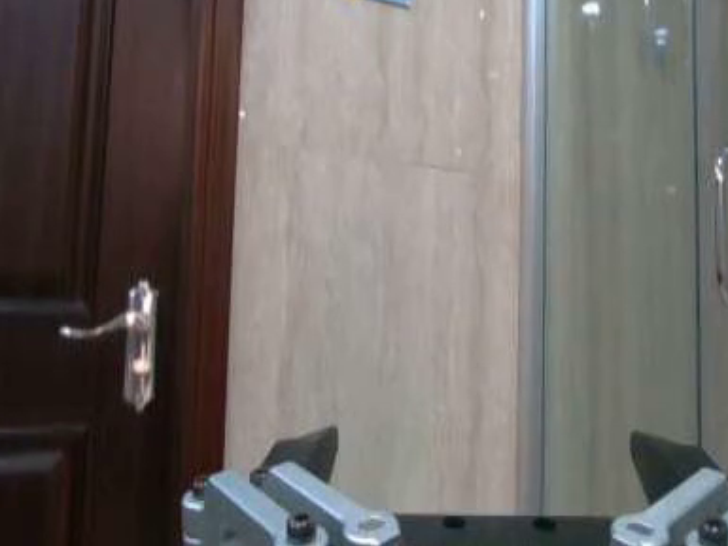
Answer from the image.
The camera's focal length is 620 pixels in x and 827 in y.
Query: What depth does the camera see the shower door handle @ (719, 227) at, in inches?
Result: 27.3 inches
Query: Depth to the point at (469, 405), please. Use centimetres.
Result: 104.3 centimetres
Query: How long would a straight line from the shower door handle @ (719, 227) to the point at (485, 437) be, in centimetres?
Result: 48.8 centimetres
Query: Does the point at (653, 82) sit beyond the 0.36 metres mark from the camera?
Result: yes
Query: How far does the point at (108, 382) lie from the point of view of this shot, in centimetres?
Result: 99.4 centimetres
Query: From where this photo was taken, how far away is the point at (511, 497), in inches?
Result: 41.5 inches
